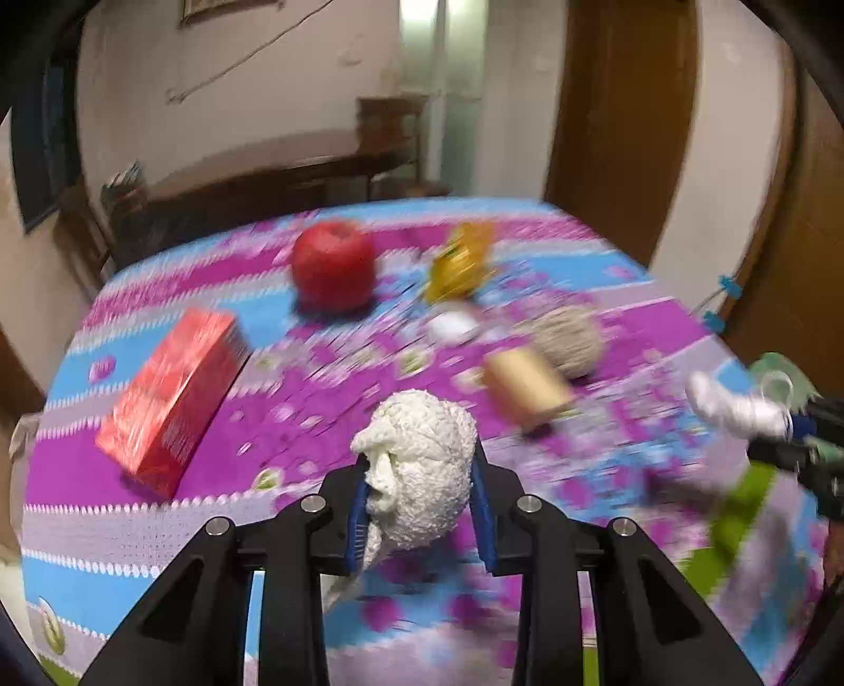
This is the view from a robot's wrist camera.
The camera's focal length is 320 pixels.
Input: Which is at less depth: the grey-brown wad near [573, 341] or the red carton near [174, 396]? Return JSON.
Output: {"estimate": "red carton"}
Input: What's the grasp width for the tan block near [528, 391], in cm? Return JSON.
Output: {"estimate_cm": 4}
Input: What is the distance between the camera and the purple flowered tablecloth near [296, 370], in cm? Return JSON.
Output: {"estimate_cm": 21}
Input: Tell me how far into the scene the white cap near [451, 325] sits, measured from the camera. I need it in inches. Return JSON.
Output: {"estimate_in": 10}
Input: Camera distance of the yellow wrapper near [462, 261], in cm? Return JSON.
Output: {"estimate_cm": 26}
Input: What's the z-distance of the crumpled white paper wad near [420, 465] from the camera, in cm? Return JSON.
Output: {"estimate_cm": 8}
